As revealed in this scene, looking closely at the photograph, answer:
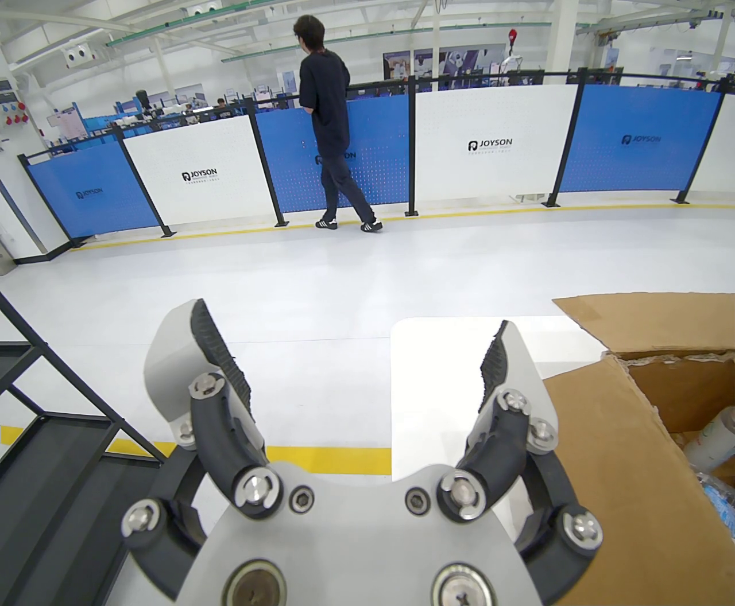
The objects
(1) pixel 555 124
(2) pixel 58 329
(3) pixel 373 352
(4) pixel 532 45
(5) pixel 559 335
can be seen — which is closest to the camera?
(5) pixel 559 335

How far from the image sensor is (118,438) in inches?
45.60

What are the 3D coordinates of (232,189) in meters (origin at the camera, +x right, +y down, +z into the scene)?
(-1.236, -1.196, 2.683)

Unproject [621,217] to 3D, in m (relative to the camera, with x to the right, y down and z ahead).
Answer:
(2.424, -0.849, 2.364)

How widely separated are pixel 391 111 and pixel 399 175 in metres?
0.529

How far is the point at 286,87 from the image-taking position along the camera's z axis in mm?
4714

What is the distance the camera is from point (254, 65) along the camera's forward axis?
4536mm

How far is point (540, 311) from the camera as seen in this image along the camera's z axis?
1.498m

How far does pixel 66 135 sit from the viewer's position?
431.6cm

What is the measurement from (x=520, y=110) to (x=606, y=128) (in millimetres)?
837

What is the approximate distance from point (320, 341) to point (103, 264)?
103.90 inches

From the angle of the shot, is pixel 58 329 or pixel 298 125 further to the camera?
pixel 298 125

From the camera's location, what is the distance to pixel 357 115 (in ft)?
7.503

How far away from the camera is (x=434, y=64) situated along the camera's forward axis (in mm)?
4353

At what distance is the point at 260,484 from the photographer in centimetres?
5.8

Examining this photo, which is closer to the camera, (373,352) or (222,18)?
(373,352)

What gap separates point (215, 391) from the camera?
80 millimetres

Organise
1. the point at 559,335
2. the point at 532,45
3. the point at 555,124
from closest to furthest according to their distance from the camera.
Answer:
1. the point at 559,335
2. the point at 555,124
3. the point at 532,45

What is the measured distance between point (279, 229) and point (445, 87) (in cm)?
194.3

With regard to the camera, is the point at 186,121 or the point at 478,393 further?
the point at 186,121

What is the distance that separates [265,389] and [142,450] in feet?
1.794

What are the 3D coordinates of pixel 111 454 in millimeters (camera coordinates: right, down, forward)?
(-1010, 597, 1060)

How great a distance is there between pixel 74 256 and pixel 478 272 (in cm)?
412.7
